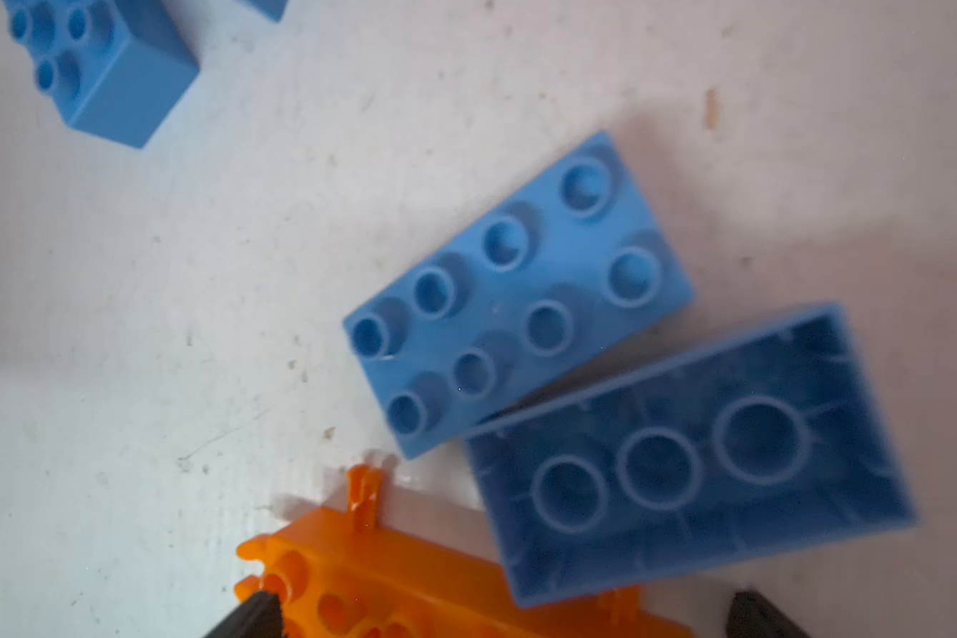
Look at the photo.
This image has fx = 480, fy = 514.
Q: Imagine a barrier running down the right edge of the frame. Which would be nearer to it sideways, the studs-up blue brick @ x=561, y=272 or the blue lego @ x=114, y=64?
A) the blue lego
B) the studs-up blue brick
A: B
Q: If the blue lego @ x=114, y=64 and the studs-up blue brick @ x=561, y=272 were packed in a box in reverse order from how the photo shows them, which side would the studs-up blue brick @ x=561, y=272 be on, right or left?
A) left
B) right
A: A
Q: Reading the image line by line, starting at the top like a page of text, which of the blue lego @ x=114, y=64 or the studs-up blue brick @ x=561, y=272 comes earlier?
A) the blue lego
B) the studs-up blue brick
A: A
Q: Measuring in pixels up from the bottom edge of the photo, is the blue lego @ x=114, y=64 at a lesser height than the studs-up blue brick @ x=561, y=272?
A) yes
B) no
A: B
